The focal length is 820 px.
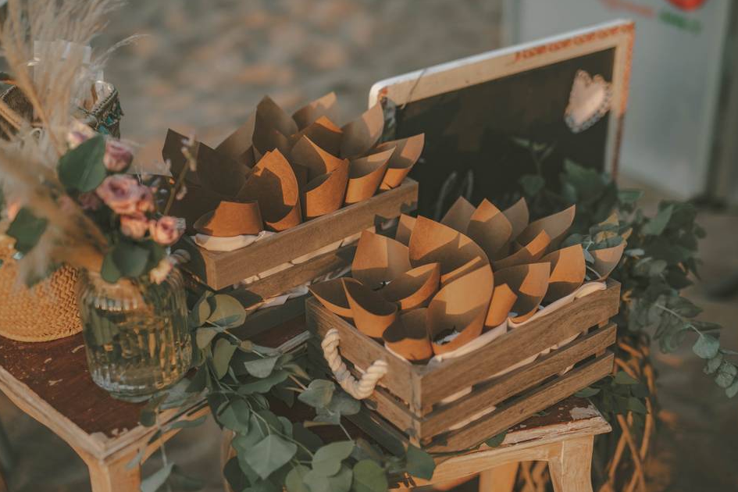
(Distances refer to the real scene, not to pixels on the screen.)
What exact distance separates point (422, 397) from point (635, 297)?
559 mm

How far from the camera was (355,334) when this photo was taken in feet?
2.99

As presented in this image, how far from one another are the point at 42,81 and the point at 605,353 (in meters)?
0.73

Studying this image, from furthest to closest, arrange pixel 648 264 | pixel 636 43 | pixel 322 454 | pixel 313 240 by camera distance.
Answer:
pixel 636 43, pixel 648 264, pixel 313 240, pixel 322 454

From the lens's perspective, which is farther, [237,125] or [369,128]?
[237,125]

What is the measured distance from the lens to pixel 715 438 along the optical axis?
1.81 meters

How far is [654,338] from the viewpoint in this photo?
123 centimetres

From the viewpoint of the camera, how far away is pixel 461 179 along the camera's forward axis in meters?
1.38

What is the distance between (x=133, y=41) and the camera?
3.44 feet

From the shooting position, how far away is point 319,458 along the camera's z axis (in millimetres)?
887

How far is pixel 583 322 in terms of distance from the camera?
97cm

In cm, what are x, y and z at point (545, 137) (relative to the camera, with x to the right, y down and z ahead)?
(32, -20, 146)

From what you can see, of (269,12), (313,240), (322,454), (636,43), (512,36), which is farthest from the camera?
(269,12)

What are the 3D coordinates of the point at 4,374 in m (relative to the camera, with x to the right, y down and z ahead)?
(-0.45, 0.16, 1.01)

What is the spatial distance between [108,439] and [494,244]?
506 millimetres

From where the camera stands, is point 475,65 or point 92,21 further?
point 475,65

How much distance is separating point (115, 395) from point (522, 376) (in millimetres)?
476

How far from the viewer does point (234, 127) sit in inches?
125

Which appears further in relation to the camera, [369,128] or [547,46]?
[547,46]

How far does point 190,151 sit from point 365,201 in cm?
30

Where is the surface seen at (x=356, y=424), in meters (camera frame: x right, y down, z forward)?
(-0.02, 0.22, 0.99)

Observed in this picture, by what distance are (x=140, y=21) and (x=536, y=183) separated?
314cm

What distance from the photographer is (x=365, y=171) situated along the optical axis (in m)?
1.09
